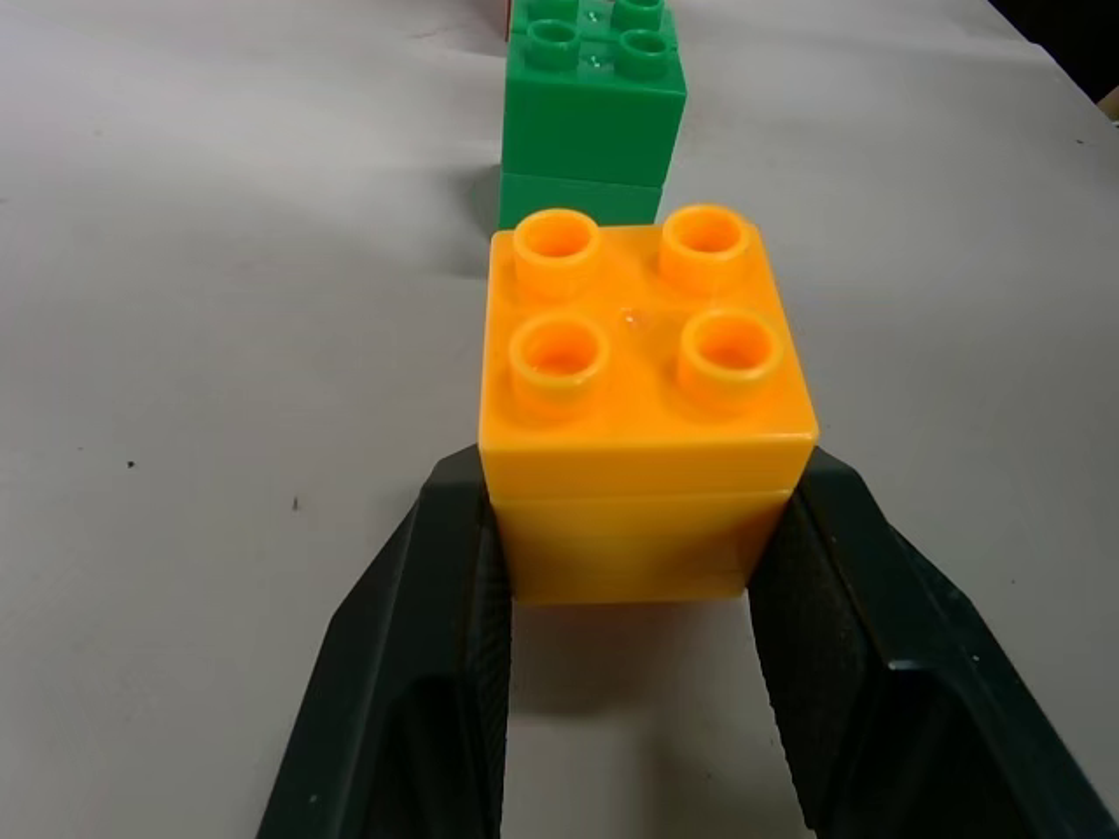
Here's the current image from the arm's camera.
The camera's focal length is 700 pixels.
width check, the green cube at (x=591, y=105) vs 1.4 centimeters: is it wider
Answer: yes
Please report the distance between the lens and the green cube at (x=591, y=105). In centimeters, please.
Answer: roughly 11.5 centimeters
